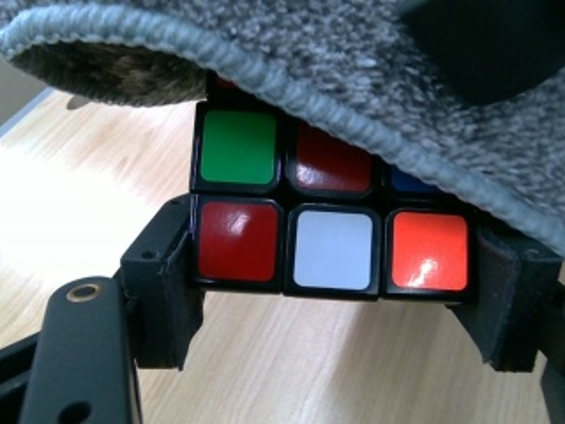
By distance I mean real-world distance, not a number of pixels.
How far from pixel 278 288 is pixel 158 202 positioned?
0.703ft

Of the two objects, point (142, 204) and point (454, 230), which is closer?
point (454, 230)

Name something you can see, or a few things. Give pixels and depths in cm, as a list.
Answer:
- puzzle cube (331, 212): 8.2 cm
- beanie (454, 106): 8.8 cm

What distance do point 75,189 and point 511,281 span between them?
0.336 m

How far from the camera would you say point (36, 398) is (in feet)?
0.158

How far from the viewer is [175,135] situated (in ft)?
1.072

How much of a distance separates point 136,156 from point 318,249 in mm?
283

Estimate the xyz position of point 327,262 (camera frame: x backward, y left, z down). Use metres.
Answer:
(-0.081, -0.010, 0.011)

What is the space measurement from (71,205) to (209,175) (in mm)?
274

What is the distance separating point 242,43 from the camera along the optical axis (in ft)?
0.265

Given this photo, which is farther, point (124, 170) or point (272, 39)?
point (124, 170)

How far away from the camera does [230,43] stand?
80mm

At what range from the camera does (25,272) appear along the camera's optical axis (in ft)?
0.898

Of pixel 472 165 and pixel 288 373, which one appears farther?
pixel 288 373

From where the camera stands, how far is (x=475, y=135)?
0.089 m

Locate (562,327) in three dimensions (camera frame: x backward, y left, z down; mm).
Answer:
(-67, -49, 20)

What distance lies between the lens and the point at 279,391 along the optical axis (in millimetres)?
166

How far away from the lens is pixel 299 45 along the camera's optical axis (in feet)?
0.270
